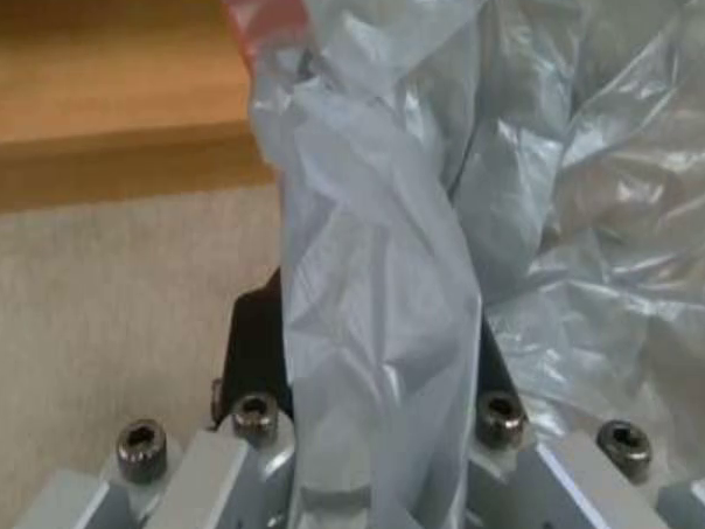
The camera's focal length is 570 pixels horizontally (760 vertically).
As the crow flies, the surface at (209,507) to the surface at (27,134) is 14.7 in.
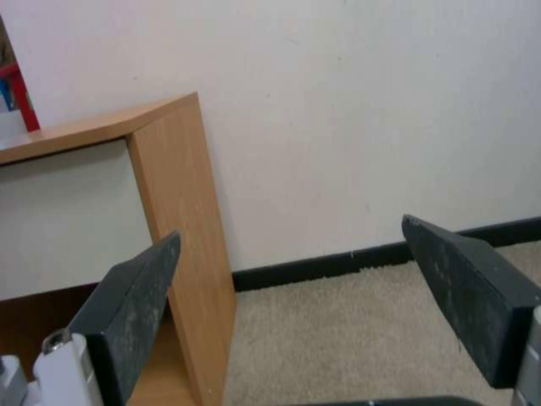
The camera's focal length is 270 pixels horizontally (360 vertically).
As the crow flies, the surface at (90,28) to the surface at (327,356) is 31.1 in.
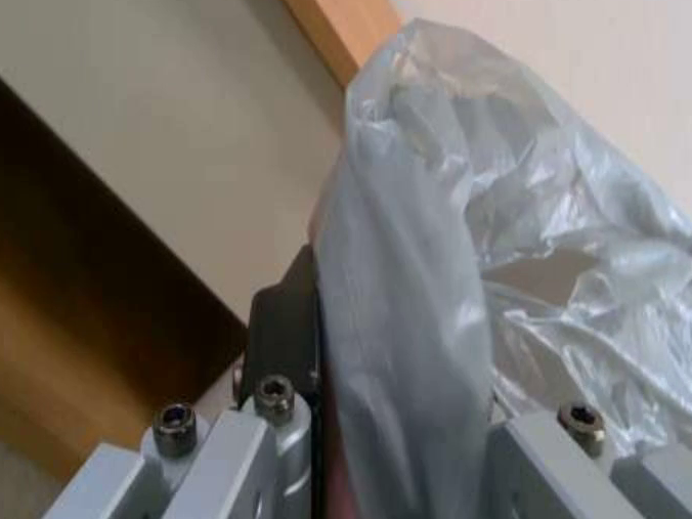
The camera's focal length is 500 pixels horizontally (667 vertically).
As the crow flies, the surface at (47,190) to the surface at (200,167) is 12.9 in.
